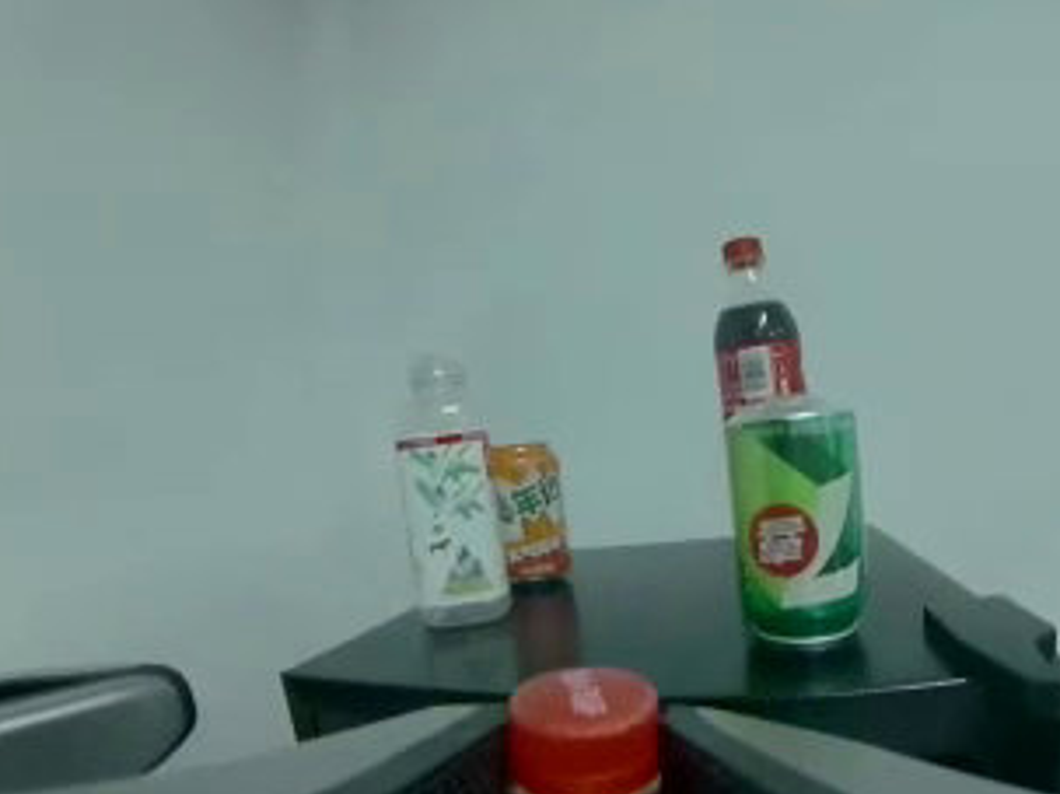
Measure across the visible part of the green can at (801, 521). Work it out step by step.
True span: about 5.8 cm
Endpoints: (737, 526), (862, 517)
Apparent span = sqrt((862 - 737)^2 + (526 - 517)^2) = 125 px
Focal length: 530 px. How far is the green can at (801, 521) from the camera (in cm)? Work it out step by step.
Distance from the camera = focal length * true span / apparent span = 530 * 5.8 / 125 = 24.6 cm
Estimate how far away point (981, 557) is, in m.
0.618
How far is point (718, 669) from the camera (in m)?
0.222
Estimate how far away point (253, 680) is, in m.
0.764
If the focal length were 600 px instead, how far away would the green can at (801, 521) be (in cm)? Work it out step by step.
Distance from the camera = focal length * true span / apparent span = 600 * 5.8 / 125 = 27.8 cm
